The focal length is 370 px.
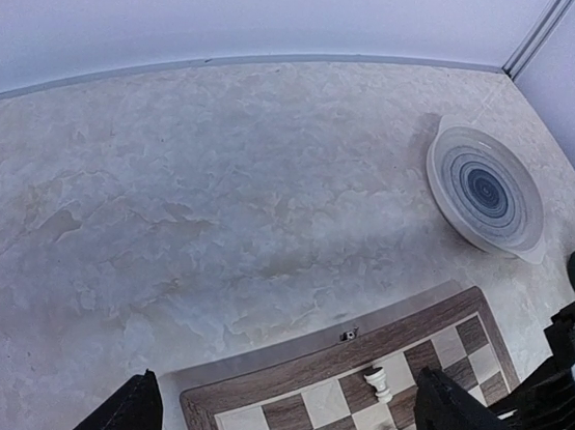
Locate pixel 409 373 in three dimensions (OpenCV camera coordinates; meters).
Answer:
(0.099, 0.129, 0.268)

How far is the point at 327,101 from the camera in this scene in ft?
1.44

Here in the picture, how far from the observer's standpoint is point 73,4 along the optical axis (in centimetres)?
31.8

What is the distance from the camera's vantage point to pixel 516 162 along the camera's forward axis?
1.458 ft

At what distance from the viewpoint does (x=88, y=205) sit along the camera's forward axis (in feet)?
1.00

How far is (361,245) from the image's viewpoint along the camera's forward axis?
13.68 inches

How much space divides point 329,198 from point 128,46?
31.4 centimetres

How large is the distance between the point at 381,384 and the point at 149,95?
37.4 centimetres

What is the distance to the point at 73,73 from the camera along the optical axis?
1.302 ft

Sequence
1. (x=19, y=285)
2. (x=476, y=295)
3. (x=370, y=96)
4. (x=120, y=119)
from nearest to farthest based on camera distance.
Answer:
(x=19, y=285)
(x=476, y=295)
(x=120, y=119)
(x=370, y=96)

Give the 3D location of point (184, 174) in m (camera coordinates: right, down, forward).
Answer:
(-0.100, -0.039, 0.344)

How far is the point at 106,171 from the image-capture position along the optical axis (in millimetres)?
326

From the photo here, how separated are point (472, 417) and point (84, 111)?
426 mm

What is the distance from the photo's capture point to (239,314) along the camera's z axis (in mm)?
290

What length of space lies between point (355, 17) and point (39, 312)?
527mm

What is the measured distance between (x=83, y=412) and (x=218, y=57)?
1.459 ft

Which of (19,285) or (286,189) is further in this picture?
(286,189)

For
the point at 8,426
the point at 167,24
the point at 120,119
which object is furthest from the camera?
the point at 167,24

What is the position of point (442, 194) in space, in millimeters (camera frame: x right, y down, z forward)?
(170, -22, 377)

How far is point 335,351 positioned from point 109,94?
361 mm

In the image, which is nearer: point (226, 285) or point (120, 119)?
point (226, 285)

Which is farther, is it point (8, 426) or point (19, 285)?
point (19, 285)

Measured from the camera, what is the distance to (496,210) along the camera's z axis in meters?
0.40
